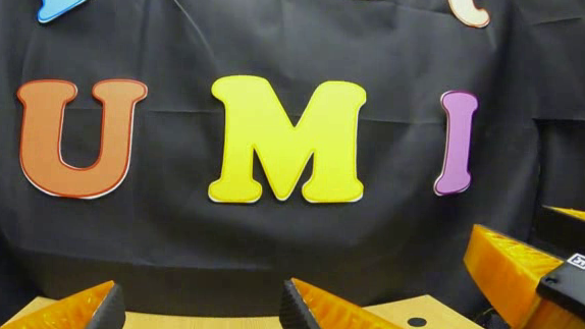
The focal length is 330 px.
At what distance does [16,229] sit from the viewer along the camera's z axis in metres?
0.476

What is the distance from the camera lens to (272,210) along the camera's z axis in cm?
63.8

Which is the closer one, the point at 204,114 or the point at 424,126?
the point at 204,114

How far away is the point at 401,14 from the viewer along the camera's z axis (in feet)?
2.474

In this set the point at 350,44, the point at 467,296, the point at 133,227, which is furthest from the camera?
the point at 467,296

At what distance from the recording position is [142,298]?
572 millimetres

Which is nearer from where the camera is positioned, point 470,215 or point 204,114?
point 204,114

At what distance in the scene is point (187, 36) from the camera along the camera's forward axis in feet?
1.931

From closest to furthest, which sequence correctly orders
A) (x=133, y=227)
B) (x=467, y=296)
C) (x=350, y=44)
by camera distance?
1. (x=133, y=227)
2. (x=350, y=44)
3. (x=467, y=296)

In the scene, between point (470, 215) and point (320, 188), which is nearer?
point (320, 188)

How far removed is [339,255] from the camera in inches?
27.33

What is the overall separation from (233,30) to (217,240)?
1.602 feet

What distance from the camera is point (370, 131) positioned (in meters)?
0.707

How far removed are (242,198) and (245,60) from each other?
1.027 feet

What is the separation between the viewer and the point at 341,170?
0.680m

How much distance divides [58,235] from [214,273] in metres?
0.330

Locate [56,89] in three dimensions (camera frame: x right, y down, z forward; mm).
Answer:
(-459, -173, 506)

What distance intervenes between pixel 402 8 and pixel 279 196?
644mm

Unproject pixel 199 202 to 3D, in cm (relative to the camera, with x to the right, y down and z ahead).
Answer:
(-17.4, 8.2, 59.3)

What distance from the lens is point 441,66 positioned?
77.1 cm

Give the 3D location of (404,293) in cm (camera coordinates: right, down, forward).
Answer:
(31.6, 38.3, 77.8)

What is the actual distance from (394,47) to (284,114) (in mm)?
362

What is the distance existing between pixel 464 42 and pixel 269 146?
0.697 meters
